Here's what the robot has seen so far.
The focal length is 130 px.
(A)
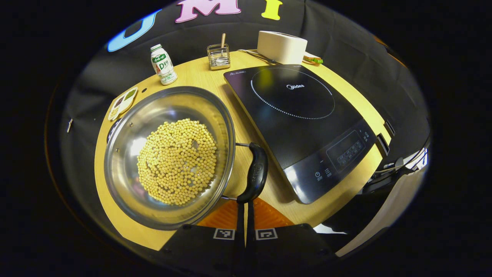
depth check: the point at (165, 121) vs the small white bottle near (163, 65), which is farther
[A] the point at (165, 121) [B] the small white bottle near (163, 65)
[B] the small white bottle near (163, 65)

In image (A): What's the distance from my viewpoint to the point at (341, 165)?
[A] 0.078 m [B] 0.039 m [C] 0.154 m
[C] 0.154 m

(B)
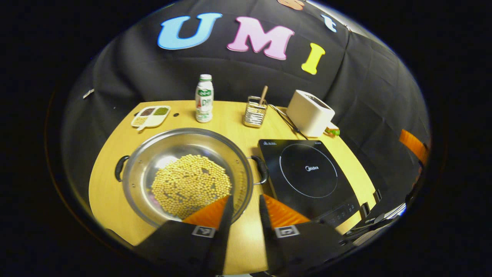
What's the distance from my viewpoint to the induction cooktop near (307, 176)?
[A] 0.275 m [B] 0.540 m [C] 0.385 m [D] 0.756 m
[A] 0.275 m

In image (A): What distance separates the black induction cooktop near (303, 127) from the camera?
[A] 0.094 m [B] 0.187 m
[B] 0.187 m

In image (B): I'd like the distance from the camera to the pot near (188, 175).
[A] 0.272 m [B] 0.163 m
[A] 0.272 m

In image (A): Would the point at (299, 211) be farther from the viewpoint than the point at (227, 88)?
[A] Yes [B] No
[B] No

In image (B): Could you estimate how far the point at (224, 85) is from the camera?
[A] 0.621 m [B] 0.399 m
[A] 0.621 m

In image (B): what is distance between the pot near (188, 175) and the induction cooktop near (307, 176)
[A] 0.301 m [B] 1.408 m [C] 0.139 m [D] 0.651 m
[A] 0.301 m

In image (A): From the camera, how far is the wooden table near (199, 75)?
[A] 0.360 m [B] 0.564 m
[A] 0.360 m

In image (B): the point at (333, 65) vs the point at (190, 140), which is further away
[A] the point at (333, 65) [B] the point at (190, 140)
[A] the point at (333, 65)

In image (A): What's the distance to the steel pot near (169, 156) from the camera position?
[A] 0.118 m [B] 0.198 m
[B] 0.198 m

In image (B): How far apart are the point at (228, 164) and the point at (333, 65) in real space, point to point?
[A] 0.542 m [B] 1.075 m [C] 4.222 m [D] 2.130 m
[B] 1.075 m

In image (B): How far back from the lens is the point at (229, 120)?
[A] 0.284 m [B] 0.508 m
[B] 0.508 m

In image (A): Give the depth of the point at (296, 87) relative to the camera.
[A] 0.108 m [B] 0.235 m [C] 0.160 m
[B] 0.235 m

